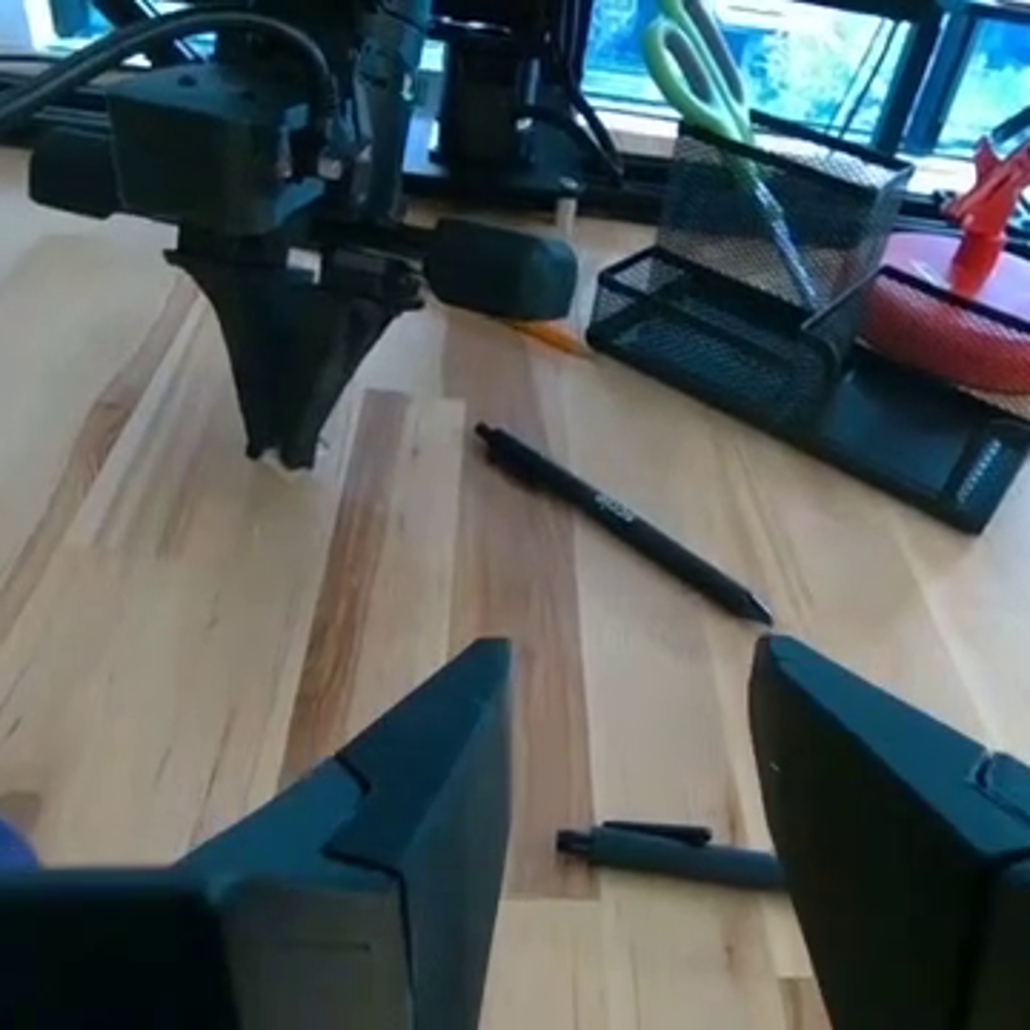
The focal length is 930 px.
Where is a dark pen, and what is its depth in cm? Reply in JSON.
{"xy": [519, 459], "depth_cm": 37.3}
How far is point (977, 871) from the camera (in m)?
0.06
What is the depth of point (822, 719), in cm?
8.5
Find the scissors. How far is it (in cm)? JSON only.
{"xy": [690, 61], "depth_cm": 42.8}
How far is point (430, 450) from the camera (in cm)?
37.9
